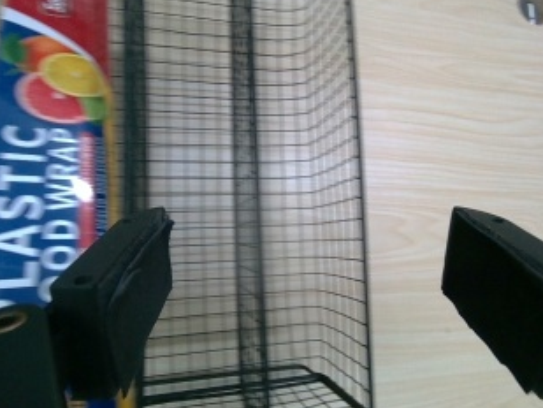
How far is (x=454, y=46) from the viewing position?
407 millimetres

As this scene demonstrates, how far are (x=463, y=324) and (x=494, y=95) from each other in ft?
0.808

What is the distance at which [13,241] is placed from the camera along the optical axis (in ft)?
0.409

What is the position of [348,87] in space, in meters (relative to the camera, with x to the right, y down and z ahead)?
(0.074, -0.113, 0.368)

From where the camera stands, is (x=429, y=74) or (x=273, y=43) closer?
(x=273, y=43)

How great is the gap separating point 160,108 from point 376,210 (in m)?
0.217

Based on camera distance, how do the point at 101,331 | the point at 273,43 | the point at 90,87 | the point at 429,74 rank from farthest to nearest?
1. the point at 429,74
2. the point at 273,43
3. the point at 90,87
4. the point at 101,331

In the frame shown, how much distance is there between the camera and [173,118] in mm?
322

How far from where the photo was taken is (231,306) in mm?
319

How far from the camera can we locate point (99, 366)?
0.066m

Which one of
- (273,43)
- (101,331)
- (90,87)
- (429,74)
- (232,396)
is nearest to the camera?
(101,331)

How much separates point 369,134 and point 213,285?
0.670 ft

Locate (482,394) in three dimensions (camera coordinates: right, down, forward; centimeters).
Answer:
(21.0, 19.0, 37.8)

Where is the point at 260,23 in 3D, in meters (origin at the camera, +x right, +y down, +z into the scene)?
(-0.010, -0.167, 0.353)

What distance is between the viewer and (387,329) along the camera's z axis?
0.356 meters

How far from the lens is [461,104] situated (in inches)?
15.84

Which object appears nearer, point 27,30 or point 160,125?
point 27,30

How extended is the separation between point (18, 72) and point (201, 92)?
178mm

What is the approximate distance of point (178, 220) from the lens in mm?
316

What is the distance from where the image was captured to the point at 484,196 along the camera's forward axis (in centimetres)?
40.0

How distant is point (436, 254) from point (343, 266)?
102 millimetres

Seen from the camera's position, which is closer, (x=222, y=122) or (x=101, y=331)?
(x=101, y=331)

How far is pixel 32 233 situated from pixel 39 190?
1.8cm
